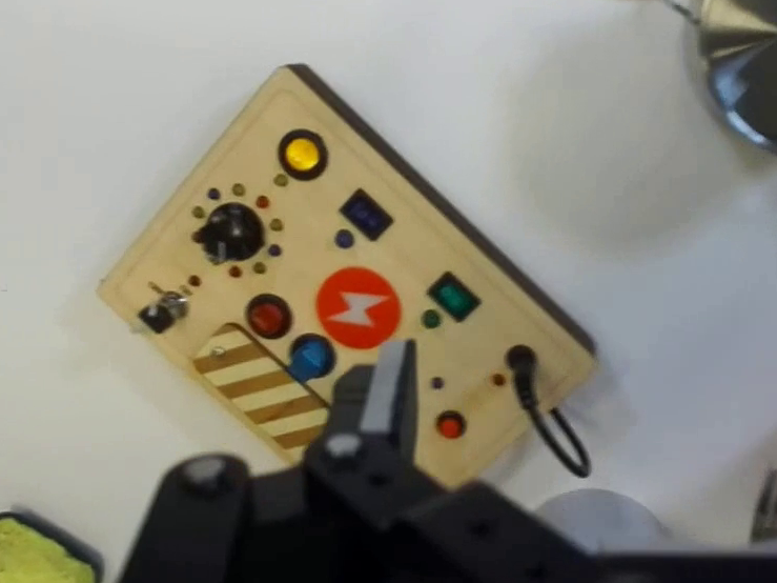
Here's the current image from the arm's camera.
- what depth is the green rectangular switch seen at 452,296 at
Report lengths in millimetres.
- Roughly 347 millimetres.
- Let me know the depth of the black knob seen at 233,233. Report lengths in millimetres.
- Roughly 349 millimetres.
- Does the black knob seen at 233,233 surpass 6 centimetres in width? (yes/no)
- No.
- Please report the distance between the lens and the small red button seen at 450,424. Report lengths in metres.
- Roughly 0.364 metres.
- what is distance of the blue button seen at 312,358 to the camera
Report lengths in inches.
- Roughly 14.1 inches.
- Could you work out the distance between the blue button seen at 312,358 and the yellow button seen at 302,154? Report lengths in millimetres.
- Roughly 94 millimetres.
